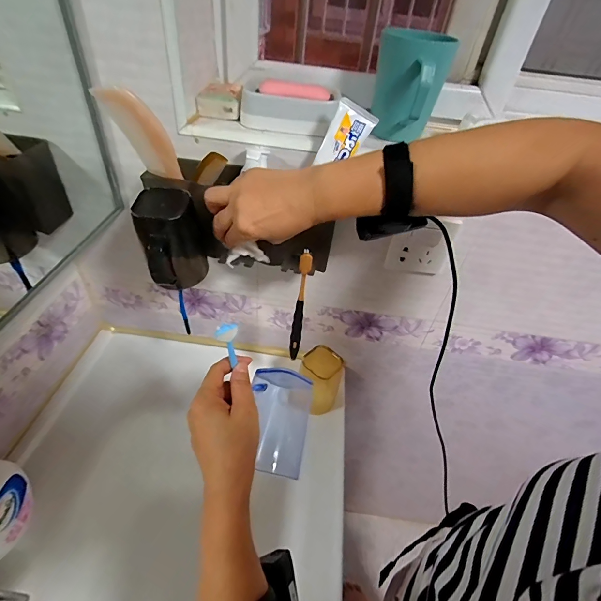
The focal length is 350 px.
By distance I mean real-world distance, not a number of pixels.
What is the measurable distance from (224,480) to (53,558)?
34.3cm

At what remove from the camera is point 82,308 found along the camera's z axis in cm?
60.9

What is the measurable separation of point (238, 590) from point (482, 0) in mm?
666

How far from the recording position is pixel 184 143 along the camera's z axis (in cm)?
42.8

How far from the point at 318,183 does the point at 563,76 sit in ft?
1.400

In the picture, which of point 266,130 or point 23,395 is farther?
point 23,395

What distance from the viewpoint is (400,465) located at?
0.969 meters

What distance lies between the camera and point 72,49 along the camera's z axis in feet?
1.213

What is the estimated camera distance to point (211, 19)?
449mm

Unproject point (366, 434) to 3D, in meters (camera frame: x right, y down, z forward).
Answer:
(0.164, 0.337, 0.868)

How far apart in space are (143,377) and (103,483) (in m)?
0.160

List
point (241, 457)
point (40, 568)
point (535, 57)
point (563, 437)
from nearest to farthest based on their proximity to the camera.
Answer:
point (241, 457)
point (40, 568)
point (535, 57)
point (563, 437)

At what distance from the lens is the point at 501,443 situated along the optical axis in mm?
803

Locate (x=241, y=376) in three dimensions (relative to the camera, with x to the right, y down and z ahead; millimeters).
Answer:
(-58, 75, 340)

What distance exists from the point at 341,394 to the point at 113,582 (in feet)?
1.367

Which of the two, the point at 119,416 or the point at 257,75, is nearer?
the point at 257,75

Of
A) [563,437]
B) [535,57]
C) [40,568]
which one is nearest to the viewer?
[40,568]

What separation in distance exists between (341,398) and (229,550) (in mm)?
380

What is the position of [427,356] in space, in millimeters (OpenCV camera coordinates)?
(236, 105, 644)

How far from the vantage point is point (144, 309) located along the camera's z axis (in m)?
0.630

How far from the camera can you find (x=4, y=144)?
0.389 m

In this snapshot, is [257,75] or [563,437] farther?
[563,437]

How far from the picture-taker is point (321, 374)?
527 millimetres
